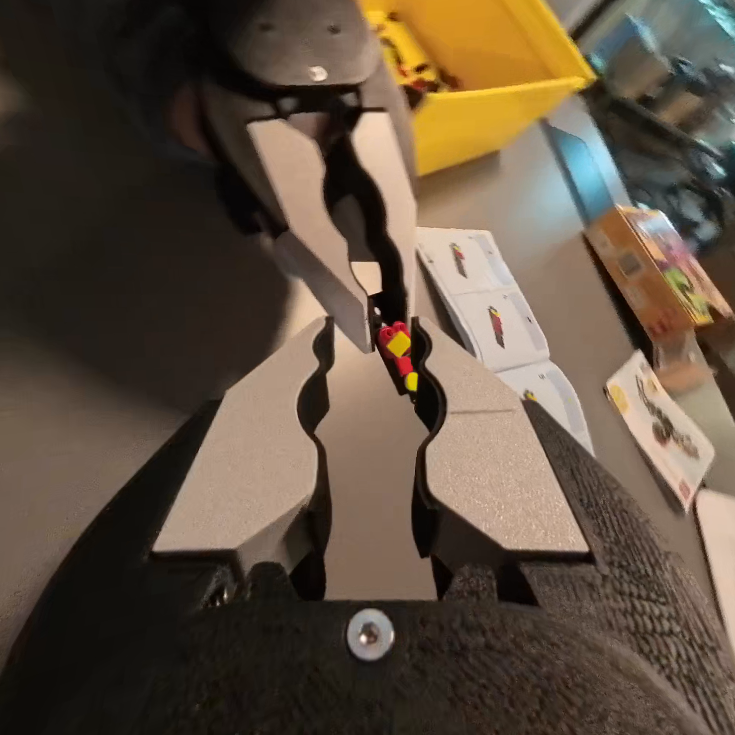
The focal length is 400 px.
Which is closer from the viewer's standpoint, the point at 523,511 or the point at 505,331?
the point at 523,511

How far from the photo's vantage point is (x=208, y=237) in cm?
23.2

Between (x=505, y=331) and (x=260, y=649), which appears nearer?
(x=260, y=649)

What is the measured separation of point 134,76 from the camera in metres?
0.187

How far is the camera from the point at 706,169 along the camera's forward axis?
4209 mm

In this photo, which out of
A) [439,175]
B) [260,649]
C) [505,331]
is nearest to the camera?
[260,649]

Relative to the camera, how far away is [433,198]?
0.352 metres

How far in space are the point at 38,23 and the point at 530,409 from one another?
0.328 m

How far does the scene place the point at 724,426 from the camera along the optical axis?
499 mm

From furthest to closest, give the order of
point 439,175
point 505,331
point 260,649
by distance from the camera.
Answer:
1. point 439,175
2. point 505,331
3. point 260,649

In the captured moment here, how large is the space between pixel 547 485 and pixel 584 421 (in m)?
0.302

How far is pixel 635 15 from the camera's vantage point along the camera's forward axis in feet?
10.137

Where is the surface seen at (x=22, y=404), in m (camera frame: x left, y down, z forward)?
(0.140, 0.015, 0.166)

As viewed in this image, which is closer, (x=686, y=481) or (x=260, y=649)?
(x=260, y=649)

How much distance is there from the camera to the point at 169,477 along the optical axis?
77 mm

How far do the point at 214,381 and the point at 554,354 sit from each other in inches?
11.67

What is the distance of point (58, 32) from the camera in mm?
228

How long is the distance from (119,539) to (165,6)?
22.4 cm

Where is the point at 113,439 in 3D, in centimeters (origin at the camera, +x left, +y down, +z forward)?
(11.0, 3.1, 17.8)

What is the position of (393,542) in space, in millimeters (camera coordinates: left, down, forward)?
(-15, 98, 227)

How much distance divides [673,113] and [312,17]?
15.210ft

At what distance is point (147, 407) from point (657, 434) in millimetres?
448

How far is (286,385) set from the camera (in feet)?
0.329
